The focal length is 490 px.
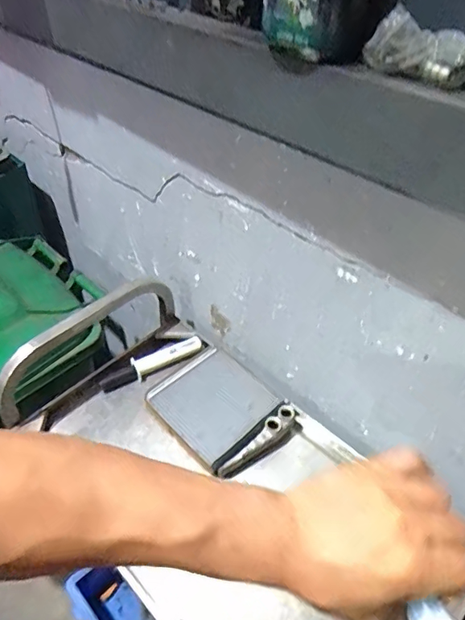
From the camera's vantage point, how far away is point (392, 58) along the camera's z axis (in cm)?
46.3

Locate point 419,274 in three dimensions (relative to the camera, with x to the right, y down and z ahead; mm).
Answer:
(242, -48, 639)

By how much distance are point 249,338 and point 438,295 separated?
1.471 feet

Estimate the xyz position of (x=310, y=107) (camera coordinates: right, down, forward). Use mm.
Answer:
(94, -248, 584)

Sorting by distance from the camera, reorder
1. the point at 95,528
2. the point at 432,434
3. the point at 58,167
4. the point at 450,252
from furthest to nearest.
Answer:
the point at 58,167, the point at 432,434, the point at 450,252, the point at 95,528

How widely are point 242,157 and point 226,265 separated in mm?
249

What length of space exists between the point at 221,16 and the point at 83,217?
75.2 centimetres

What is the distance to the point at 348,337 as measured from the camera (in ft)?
2.617

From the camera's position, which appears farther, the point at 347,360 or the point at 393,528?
the point at 347,360

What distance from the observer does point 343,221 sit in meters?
0.681

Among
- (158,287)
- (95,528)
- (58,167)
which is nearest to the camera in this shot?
(95,528)

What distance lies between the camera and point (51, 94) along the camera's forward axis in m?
1.068

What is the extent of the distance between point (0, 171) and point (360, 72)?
3.356ft

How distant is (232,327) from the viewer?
1036 millimetres

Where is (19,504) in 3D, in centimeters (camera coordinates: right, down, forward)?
(-11.8, 10.6, 27.0)

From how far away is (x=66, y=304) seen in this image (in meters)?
1.069

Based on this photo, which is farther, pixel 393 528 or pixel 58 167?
pixel 58 167

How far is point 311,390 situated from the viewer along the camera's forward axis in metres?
0.943

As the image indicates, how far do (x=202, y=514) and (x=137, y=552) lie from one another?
0.043 meters

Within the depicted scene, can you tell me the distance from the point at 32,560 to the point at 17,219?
3.973 feet

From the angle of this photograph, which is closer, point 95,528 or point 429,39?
point 95,528

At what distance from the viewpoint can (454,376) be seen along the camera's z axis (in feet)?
2.253

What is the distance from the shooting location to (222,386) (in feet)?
3.068
